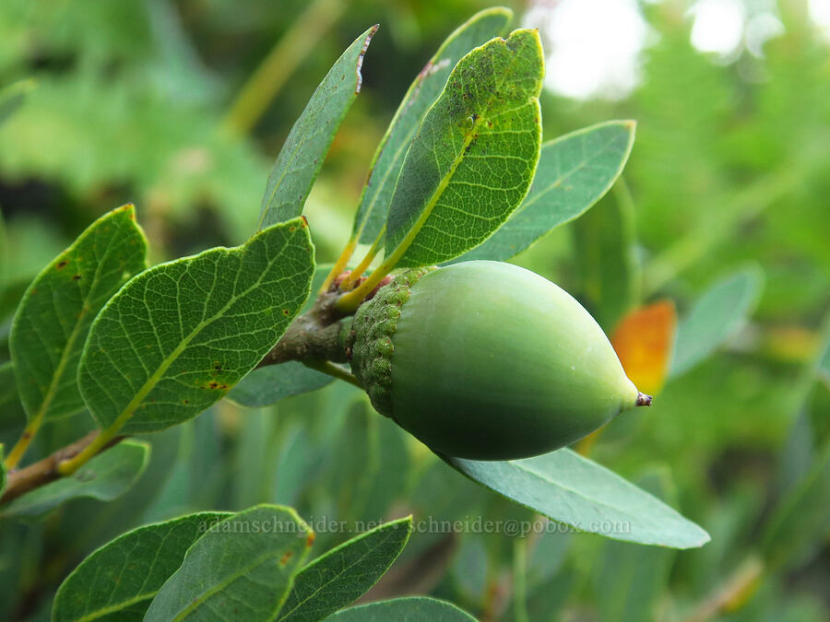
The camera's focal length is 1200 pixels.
From the scaly acorn cap located at [380, 338], how far is the green oval leaf located at [585, 498]? Give it in meters.
Answer:
0.025 metres
Measure the width of the orange blurred leaf located at [646, 344] from the image. Give it in meters.
Answer:
0.008 metres
Of the scaly acorn cap and the orange blurred leaf located at [646, 344], which sits deeper in the scene?
Answer:
the orange blurred leaf
Determine the length of the green acorn. Give it in meters.
Answer:
0.025 metres
Can I get the width of the green acorn? Give it in meters.
Answer:
0.016 metres
real length of the leaf midrib located at [453, 167]? Give it in meters.
Answer:
0.021 metres
